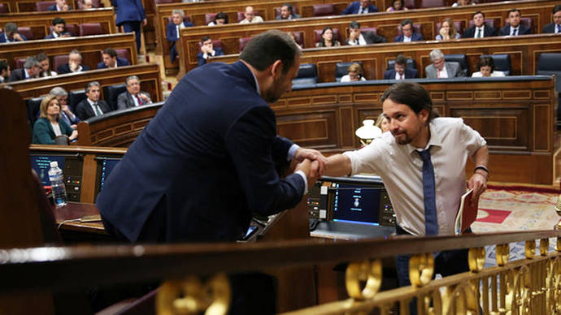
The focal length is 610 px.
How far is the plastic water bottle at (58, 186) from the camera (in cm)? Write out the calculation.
Edge pixels: (53, 161), (61, 206)
True size ~ 21.6 cm
Apparent size = sqrt((61 - 53)**2 + (206 - 161)**2) = 46 px
Depth = focal length * true size / apparent size = 610 * 21.6 / 46 = 286.4 cm
